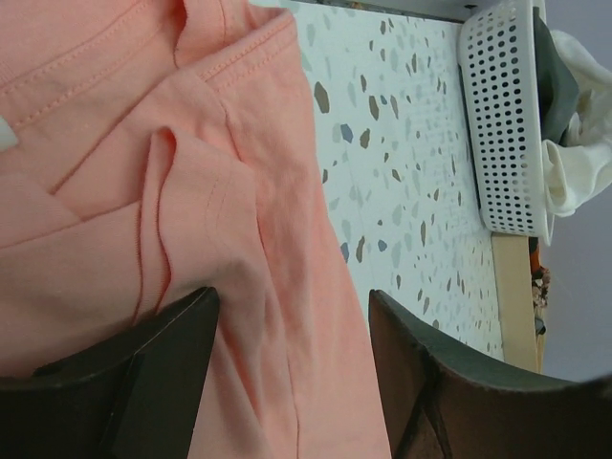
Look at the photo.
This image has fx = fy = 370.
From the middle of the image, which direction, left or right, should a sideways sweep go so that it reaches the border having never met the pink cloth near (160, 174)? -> right
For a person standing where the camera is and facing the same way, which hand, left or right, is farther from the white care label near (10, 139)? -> right
